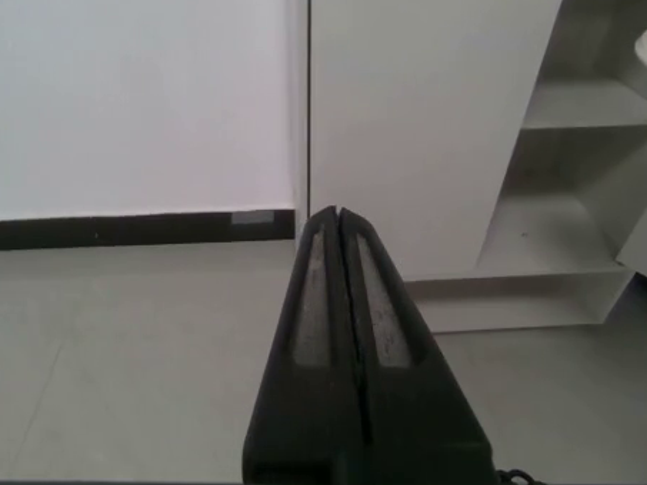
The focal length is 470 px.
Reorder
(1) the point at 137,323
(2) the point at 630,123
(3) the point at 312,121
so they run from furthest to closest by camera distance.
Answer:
(1) the point at 137,323 → (2) the point at 630,123 → (3) the point at 312,121

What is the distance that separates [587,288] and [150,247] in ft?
2.551

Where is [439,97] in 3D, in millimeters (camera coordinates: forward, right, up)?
(498, 120, 153)

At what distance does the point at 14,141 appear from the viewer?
733 millimetres

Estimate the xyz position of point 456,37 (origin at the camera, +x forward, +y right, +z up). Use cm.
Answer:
(46.1, 12.8, 20.0)

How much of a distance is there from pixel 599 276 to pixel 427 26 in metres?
0.539

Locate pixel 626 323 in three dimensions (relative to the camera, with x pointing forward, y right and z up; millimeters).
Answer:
(821, 516, -138)

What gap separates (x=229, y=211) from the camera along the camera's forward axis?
33.52 inches

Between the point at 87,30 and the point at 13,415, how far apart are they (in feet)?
1.857

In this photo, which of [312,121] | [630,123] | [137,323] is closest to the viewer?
[312,121]

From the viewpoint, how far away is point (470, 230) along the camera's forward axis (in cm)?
62.7

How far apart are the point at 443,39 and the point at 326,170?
17.9 cm

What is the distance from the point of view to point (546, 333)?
2.609 ft

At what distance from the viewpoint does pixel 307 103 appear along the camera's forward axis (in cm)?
48.0

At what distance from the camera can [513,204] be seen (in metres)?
0.800

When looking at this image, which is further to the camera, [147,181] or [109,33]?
[147,181]

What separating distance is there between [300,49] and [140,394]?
0.530m

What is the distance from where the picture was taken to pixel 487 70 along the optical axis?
48.7cm

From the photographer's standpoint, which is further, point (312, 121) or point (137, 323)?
point (137, 323)

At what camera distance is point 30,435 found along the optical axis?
0.621 m

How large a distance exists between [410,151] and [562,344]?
47.1 cm

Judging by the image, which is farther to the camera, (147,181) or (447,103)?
(147,181)

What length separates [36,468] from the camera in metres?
0.591
